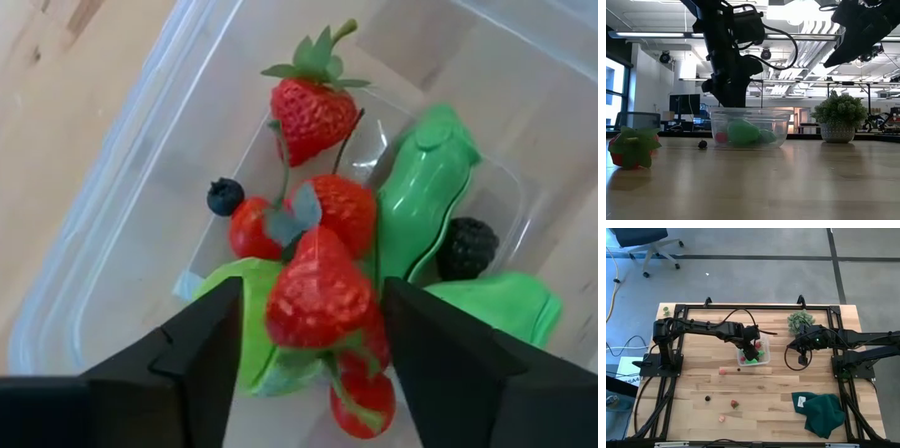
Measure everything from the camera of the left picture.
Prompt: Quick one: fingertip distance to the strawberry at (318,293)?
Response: 10 millimetres

